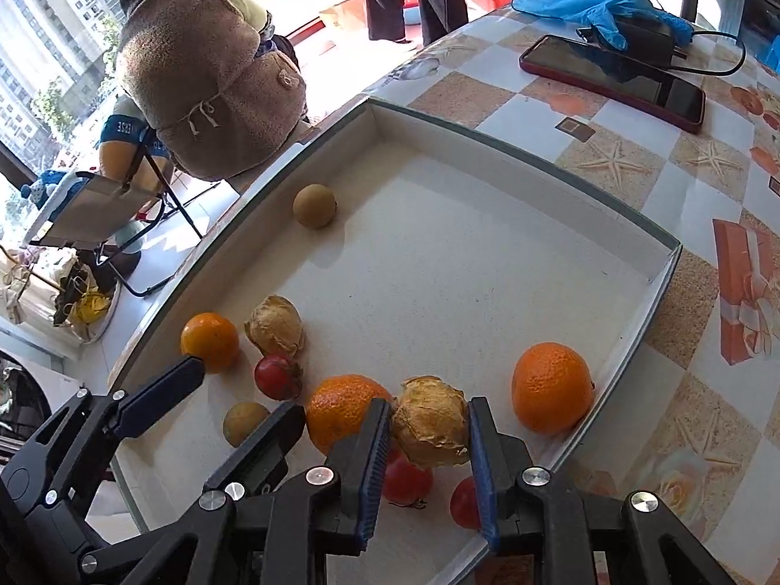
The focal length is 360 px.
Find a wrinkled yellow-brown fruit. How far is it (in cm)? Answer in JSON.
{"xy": [430, 416], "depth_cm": 10.5}
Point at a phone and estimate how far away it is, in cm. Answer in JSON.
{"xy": [646, 88], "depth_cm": 20.6}
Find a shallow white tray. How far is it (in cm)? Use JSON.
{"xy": [462, 251], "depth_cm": 18.5}
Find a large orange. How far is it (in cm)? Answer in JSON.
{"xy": [553, 387], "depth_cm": 12.0}
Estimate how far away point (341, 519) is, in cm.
6.9
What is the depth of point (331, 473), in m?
0.078
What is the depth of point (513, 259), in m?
0.177
